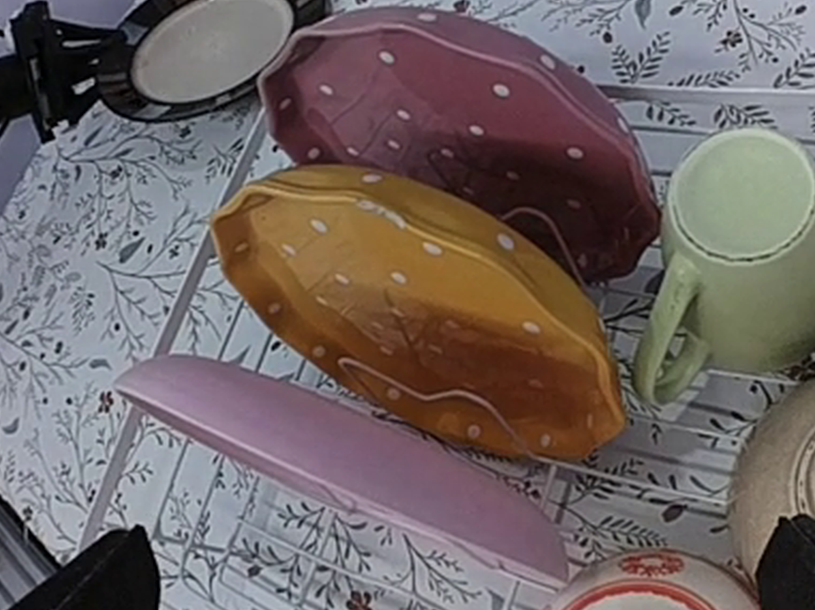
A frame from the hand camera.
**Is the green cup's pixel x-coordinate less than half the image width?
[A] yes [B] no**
[B]

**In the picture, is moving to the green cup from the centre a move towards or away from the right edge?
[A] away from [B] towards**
[B]

